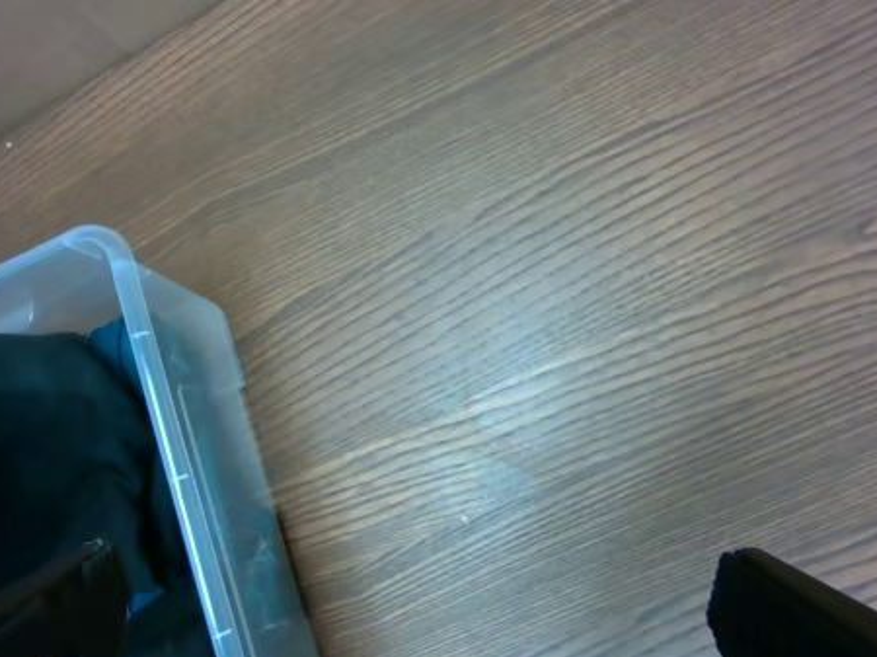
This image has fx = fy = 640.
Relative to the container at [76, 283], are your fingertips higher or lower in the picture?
lower
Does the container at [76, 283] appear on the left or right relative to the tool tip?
left
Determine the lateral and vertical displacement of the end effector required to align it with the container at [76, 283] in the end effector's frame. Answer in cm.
left: 21.3 centimetres; down: 5.3 centimetres
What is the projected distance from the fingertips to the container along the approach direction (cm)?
29.5 centimetres
